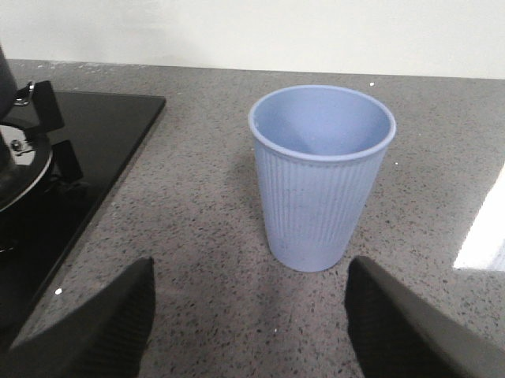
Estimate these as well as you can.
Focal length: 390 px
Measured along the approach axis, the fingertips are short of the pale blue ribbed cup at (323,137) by 156 millimeters.
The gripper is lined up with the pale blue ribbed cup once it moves 48 millimeters right and 7 millimeters up.
